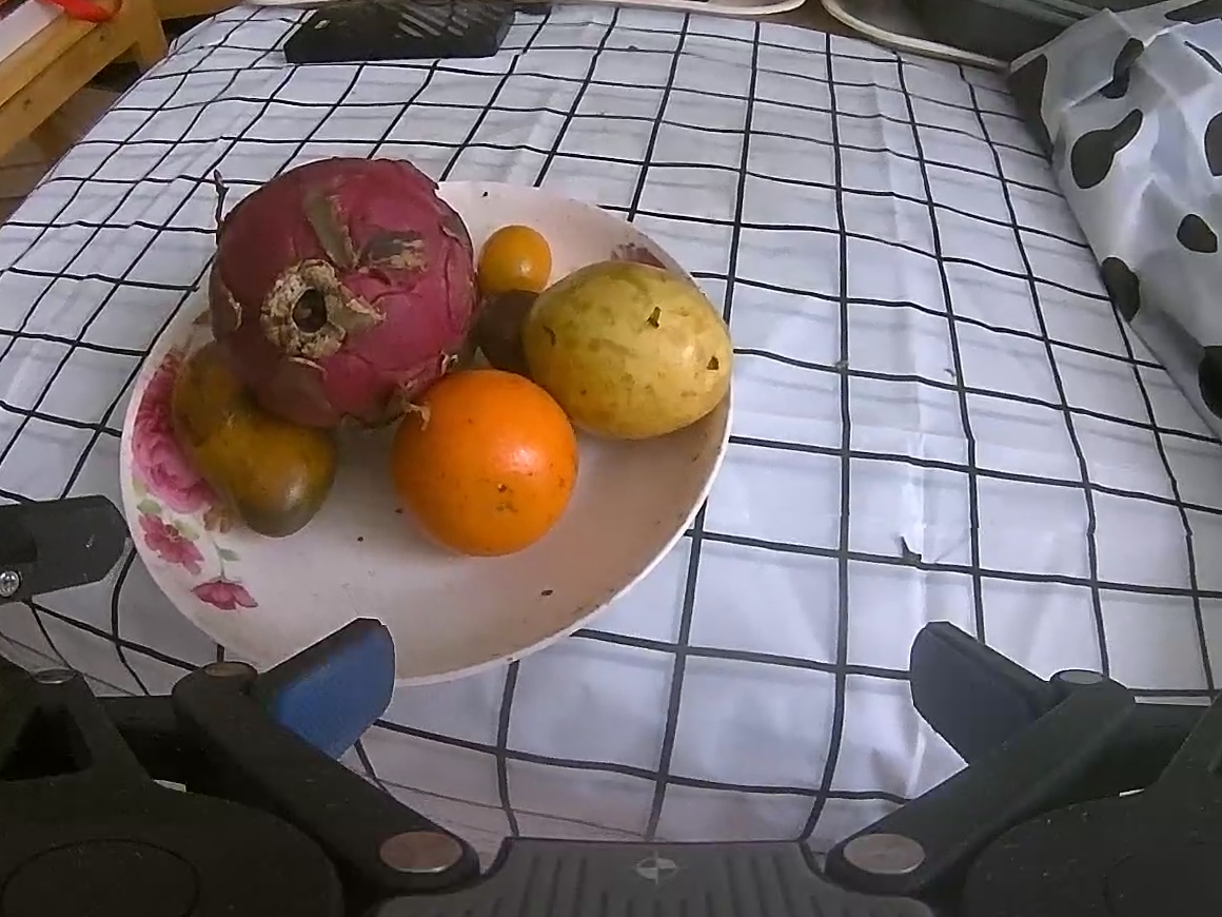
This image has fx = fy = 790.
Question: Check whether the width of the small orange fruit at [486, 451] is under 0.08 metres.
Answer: Yes.

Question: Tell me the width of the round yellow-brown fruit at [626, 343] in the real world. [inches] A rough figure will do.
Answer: 2 inches.

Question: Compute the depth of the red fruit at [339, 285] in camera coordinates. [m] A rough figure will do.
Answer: 0.17 metres.

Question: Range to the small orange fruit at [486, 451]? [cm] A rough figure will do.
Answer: 20 centimetres.

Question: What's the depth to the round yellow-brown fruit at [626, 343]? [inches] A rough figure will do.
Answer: 8 inches.

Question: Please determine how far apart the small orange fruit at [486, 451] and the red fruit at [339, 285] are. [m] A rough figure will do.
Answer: 0.06 metres.

